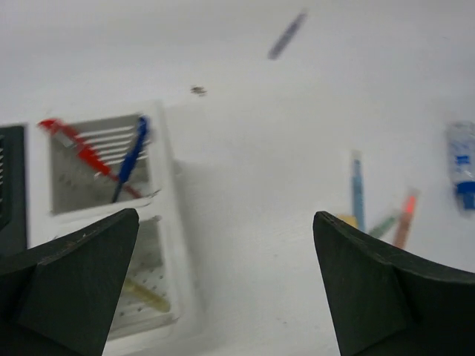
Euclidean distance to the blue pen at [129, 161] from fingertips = 0.125 m
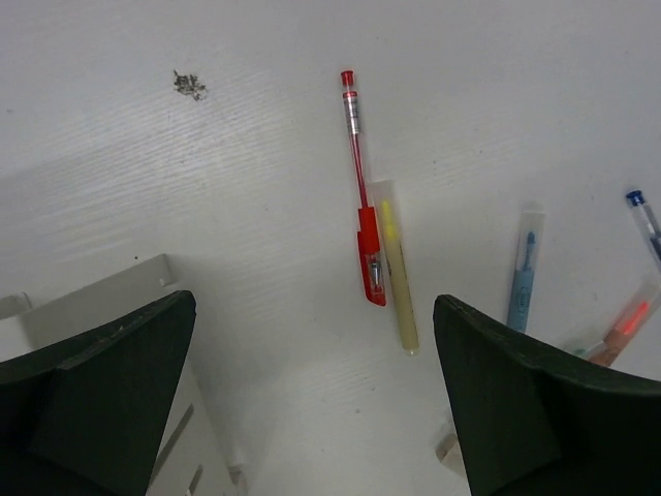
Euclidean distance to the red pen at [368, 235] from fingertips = 0.117 m
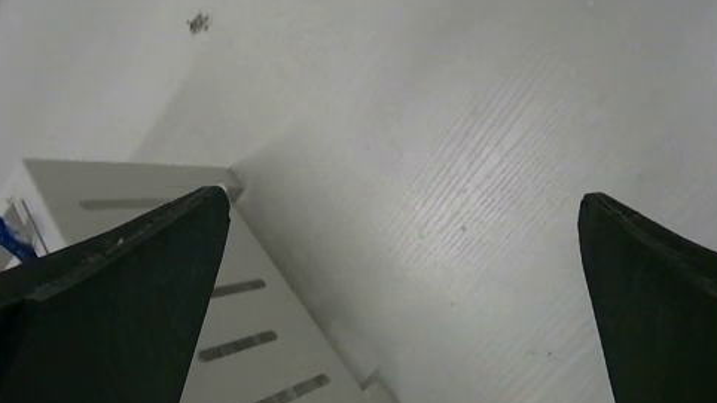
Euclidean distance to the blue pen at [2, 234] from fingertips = 0.201 m
